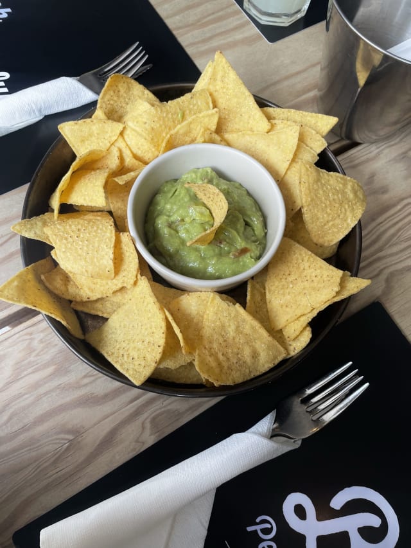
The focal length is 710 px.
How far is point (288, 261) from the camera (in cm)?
52.5
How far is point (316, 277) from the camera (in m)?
0.511
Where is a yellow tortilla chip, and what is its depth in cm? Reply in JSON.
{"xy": [133, 335], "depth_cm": 49.8}
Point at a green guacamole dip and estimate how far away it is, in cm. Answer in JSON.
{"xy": [196, 219], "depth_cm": 50.8}
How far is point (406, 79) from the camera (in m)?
0.520
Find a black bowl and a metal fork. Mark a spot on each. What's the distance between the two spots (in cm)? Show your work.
Black bowl: at (95, 358), depth ≈ 50.5 cm
Metal fork: at (317, 404), depth ≈ 51.9 cm
Difference across the image ≈ 16.3 cm
Depth difference = 51.9 − 50.5 = 1.4 cm
Total distance = √(difference across the image² + depth difference²) = √(16.3² + 1.4²) = 16.4 cm
